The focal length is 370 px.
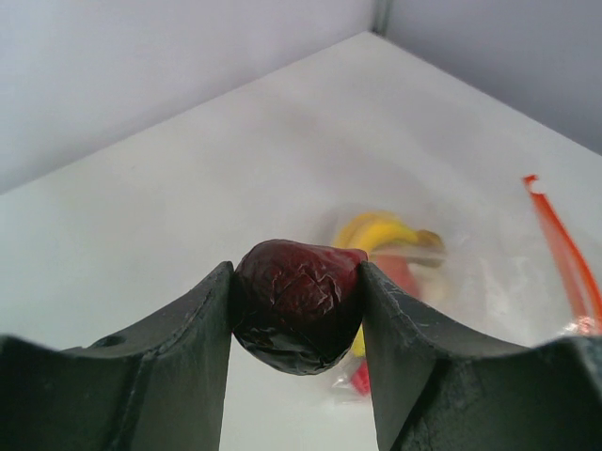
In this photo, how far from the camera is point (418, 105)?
653 millimetres

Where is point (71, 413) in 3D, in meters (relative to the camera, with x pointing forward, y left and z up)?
(0.047, 0.030, -0.024)

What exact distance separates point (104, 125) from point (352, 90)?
424 millimetres

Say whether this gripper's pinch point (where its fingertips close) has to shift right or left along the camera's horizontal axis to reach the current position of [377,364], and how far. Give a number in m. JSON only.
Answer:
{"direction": "right", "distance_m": 0.025}

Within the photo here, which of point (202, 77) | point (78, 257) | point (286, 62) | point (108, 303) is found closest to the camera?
point (108, 303)

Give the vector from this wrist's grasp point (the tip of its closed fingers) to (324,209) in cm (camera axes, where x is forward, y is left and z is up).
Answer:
(35.8, -3.0, 4.1)

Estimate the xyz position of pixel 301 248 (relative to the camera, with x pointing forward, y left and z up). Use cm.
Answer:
(12.0, 0.1, -0.7)

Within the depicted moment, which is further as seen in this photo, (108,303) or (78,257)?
(78,257)

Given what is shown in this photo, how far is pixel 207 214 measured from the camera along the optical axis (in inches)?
19.64

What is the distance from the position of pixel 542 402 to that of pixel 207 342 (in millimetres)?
79

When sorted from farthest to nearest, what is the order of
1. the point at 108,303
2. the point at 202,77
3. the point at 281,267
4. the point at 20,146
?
1. the point at 202,77
2. the point at 20,146
3. the point at 108,303
4. the point at 281,267

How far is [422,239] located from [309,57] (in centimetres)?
49.1

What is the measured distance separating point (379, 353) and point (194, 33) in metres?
0.598

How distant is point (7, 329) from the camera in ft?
1.313

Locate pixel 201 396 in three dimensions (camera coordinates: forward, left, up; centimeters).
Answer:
(9.4, 2.6, -4.4)

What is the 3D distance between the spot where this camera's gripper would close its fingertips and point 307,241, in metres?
0.328

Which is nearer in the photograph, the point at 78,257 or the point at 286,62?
the point at 78,257

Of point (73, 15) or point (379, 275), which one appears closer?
point (379, 275)

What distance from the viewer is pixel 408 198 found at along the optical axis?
52.4 cm

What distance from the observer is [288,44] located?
0.703 meters

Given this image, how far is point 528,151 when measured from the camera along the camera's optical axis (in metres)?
0.588

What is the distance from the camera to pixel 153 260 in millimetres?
455

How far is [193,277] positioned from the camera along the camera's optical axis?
0.442m

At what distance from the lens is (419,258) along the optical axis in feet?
1.346

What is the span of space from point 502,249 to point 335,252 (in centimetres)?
42.9

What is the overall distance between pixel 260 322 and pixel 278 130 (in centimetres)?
52.6

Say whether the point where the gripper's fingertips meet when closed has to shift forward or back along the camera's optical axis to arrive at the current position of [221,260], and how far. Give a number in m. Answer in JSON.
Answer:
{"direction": "forward", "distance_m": 0.308}
